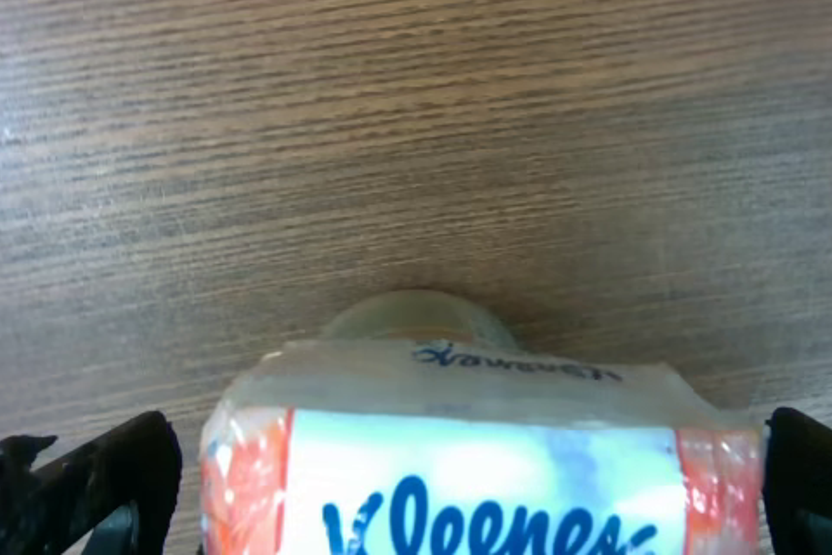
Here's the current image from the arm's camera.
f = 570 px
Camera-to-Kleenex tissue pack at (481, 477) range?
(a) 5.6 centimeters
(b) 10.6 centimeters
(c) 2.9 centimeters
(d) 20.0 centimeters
a
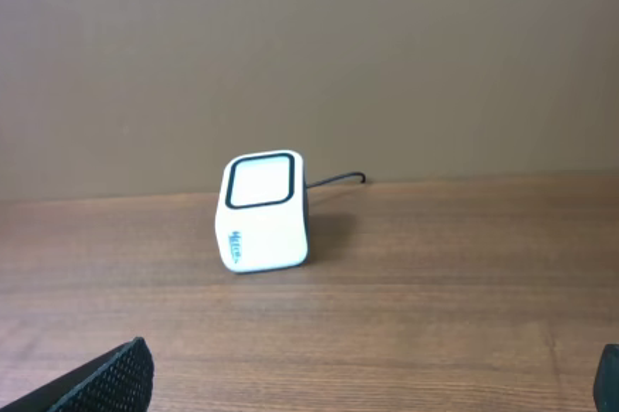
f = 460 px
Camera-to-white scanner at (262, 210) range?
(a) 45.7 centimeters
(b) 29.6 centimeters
a
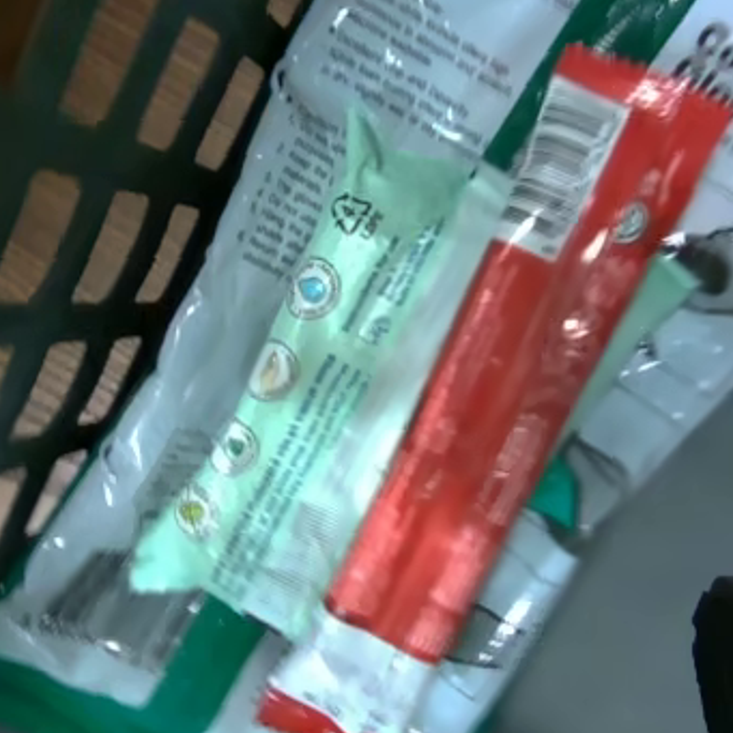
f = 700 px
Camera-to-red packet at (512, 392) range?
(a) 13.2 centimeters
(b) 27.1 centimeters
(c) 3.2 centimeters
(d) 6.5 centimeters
a
